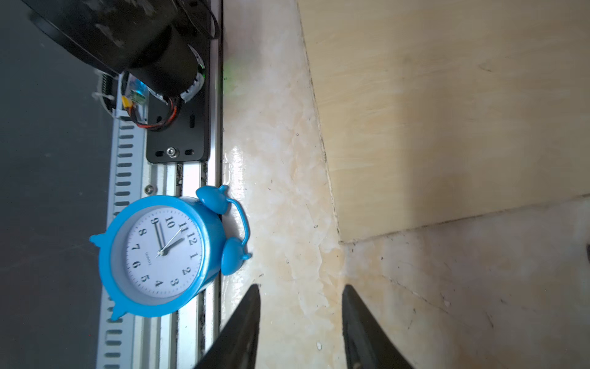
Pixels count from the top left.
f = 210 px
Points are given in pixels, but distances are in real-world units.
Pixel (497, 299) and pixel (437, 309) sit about 6.4 centimeters from each other.
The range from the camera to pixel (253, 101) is 25.6 centimeters.
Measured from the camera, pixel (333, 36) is 25.8 centimeters away.
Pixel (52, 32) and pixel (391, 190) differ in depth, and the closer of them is pixel (52, 32).
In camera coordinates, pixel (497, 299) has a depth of 21.8 centimeters.
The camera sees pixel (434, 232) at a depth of 22.8 centimeters.
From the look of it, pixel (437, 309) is 21.9 centimeters from the camera.
